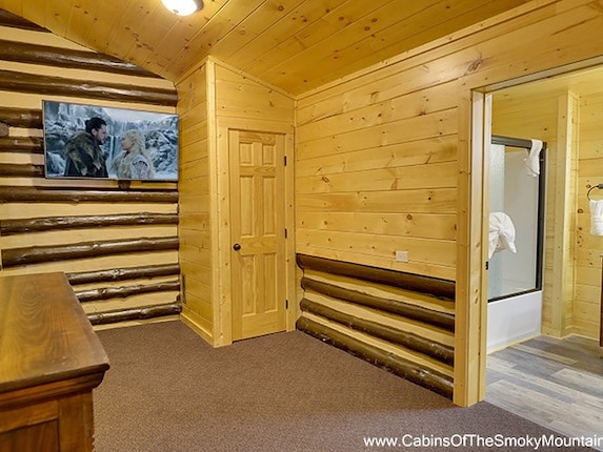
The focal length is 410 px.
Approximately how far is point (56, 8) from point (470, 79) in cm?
373

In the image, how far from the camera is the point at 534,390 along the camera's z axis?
3032mm

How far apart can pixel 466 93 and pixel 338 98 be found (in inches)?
54.6

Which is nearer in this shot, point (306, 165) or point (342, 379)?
point (342, 379)

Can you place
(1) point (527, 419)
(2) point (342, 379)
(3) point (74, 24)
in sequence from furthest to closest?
(3) point (74, 24) → (2) point (342, 379) → (1) point (527, 419)

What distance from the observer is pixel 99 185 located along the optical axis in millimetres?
4576

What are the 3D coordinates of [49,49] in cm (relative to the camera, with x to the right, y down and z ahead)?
(-260, -183, 432)

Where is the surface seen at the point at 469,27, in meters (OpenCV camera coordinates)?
(1.08, -1.27, 2.60)

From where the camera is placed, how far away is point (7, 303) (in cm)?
152

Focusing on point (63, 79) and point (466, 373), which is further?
point (63, 79)

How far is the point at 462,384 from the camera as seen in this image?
9.06 feet

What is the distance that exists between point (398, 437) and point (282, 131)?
10.0 feet

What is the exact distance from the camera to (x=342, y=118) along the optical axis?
375cm

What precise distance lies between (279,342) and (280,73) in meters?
2.65

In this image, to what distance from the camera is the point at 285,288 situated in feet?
14.7

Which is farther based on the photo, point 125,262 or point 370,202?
point 125,262

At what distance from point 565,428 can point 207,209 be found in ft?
10.9

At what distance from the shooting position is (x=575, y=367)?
11.3 ft

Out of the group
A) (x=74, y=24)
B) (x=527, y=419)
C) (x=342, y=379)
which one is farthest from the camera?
(x=74, y=24)

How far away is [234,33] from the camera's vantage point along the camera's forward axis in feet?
11.2

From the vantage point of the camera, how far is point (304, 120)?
4.29 metres

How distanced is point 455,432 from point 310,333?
79.9 inches

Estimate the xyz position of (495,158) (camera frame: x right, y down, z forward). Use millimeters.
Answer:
(1841, -645, 3860)
